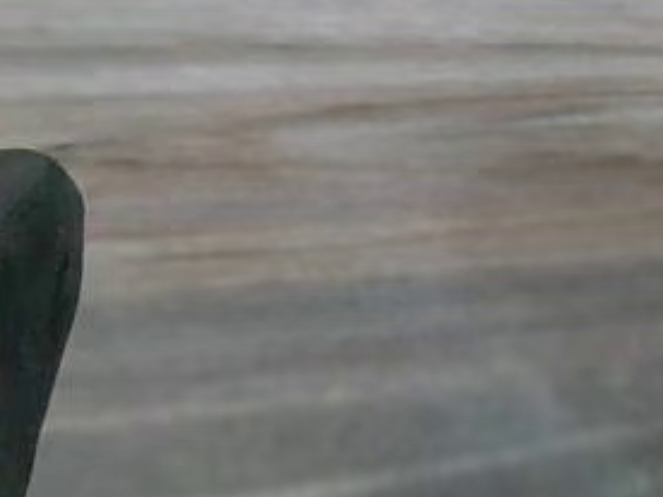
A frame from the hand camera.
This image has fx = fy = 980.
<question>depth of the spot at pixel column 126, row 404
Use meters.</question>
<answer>I'd estimate 0.173 meters.</answer>
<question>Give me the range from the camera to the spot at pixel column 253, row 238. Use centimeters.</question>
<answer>Maybe 21.6 centimeters.</answer>
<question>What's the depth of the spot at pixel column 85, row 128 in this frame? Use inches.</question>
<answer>The camera is 9.8 inches from the spot at pixel column 85, row 128.</answer>
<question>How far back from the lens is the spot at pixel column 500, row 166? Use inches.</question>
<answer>10.0 inches from the camera.</answer>
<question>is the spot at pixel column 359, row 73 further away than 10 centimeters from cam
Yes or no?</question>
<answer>Yes</answer>
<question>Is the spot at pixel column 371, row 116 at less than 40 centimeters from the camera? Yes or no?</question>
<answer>Yes</answer>
